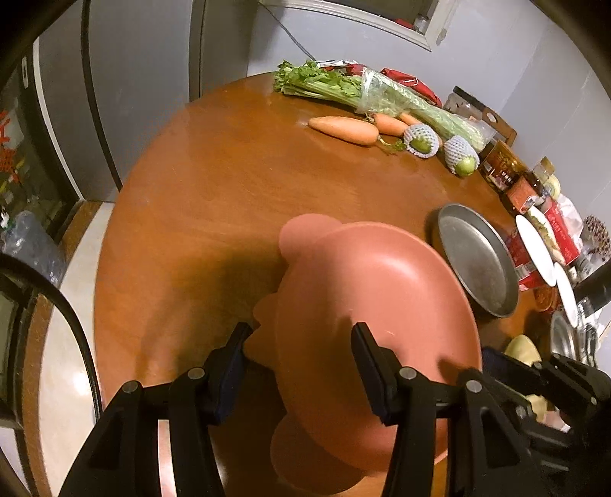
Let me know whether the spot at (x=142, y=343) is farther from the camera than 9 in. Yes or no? No.
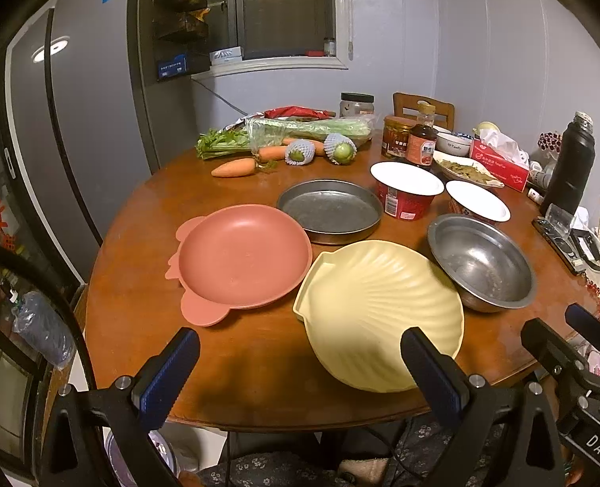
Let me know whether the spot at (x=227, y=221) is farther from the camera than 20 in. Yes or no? No.
